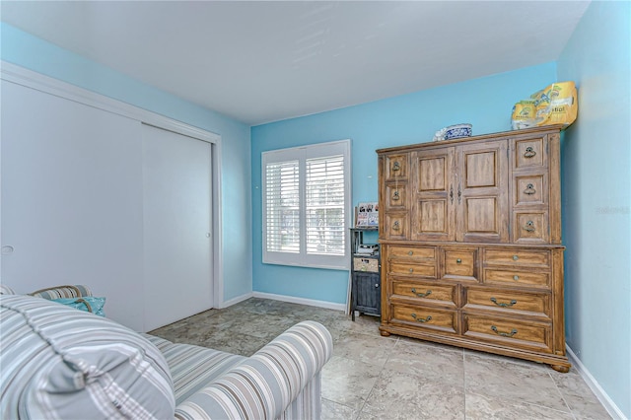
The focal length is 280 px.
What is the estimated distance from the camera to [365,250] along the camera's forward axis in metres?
3.29

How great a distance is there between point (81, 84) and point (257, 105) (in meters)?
1.72

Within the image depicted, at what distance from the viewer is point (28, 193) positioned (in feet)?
6.86

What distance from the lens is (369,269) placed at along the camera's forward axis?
3.18 m

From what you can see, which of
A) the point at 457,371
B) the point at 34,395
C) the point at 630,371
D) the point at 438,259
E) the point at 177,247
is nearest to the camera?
the point at 34,395

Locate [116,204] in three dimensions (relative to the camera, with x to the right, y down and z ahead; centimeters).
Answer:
(-187, -5, 265)

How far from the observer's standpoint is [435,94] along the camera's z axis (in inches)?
122

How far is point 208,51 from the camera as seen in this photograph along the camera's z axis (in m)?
2.35

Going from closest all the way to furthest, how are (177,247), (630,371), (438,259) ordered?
(630,371)
(438,259)
(177,247)

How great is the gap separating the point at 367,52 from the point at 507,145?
140 cm

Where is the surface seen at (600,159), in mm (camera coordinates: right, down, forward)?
(1831, -326, 1809)

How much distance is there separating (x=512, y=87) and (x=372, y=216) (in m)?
1.89

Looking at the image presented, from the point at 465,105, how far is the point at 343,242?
2042 millimetres

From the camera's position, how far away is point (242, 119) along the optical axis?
4020 mm

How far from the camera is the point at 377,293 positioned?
3.11 metres

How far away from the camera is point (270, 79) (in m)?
2.86

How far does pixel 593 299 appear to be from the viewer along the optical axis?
76.0 inches

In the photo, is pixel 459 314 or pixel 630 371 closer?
pixel 630 371

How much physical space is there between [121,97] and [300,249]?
260 cm

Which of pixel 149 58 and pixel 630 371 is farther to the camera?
pixel 149 58

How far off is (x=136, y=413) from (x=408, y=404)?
5.66 feet

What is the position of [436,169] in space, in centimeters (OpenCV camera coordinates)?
(111, -38, 260)

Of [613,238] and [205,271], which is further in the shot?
[205,271]
